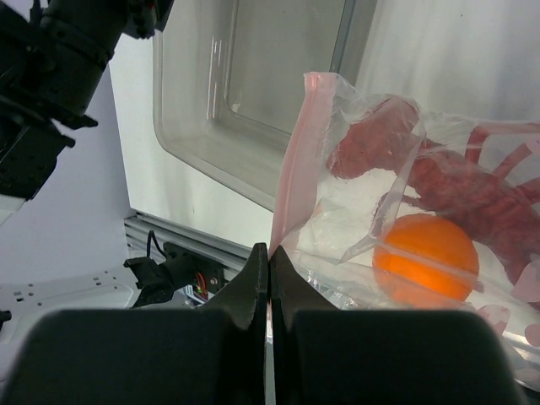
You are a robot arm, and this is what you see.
**Distance of the spot at pixel x=489, y=62 from camera < 10 cm?**
no

**which is deeper the spot at pixel x=357, y=257 or the spot at pixel x=143, y=283
Answer in a sentence.**
Comparing how far the spot at pixel x=357, y=257 and the spot at pixel x=143, y=283 are from the camera, the farther is the spot at pixel x=143, y=283.

**Find the depth of the spot at pixel x=218, y=229. Answer in centimetres. Answer in a sentence.**
The spot at pixel x=218, y=229 has a depth from the camera of 60.8 cm.

**For this image, determine the depth of the spot at pixel x=418, y=97. Answer in centimetres. Answer in a sentence.**
The range from the camera to the spot at pixel x=418, y=97 is 33.3 cm.

**Between the spot at pixel x=15, y=66 and the spot at pixel x=175, y=89, what's closest to the camera? Answer in a sentence.**
Of the spot at pixel x=175, y=89 and the spot at pixel x=15, y=66, the one nearer the lens is the spot at pixel x=15, y=66.

**Tell me the distance between the spot at pixel x=489, y=62 and the spot at pixel x=218, y=229. Answer in centimetres. Answer in a sentence.**
As the crow flies, the spot at pixel x=489, y=62 to the spot at pixel x=218, y=229 is 46.5 cm.

**What is the true 3D distance from the spot at pixel x=143, y=283 to the spot at pixel x=357, y=257 in centimetres? Answer in a sentence.**
Measured point to point, the spot at pixel x=143, y=283 and the spot at pixel x=357, y=257 are 42.5 cm apart.

